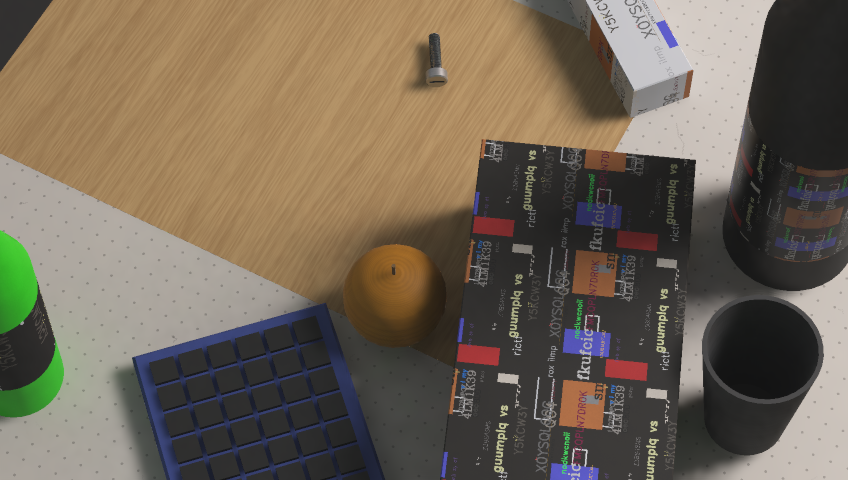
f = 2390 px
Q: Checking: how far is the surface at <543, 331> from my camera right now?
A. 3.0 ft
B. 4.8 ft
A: B
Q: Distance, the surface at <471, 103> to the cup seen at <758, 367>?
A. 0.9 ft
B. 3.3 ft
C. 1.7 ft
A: A
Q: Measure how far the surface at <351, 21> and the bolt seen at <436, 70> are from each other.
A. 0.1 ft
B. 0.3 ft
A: B
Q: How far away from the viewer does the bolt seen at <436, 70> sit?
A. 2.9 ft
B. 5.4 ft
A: B
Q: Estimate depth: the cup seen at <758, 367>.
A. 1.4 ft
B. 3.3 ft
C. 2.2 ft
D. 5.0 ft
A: D
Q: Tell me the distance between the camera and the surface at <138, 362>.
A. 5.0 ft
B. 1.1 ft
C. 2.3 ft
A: A
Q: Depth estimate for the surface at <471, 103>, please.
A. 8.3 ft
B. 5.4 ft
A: B
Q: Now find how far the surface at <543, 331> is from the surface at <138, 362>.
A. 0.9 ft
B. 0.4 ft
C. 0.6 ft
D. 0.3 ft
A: A
